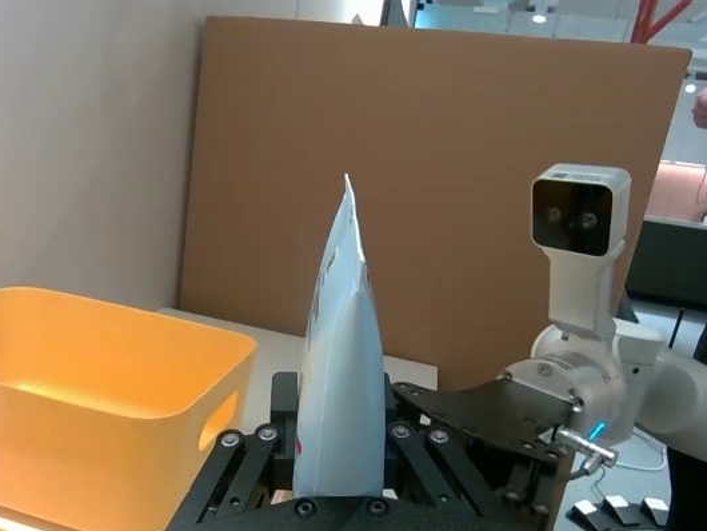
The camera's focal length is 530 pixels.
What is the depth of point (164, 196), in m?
0.882
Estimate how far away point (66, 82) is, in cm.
61.1
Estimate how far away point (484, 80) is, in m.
0.755
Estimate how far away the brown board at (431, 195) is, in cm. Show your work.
Physical size ≈ 50.5 cm
Endpoints: (417, 360), (445, 32)
Size in pixels = √((445 - 417)² + (360 - 32)²) = 329 px
Depth = focal length · physical size / size in pixels = 530 · 50.5 / 329 = 81.4 cm
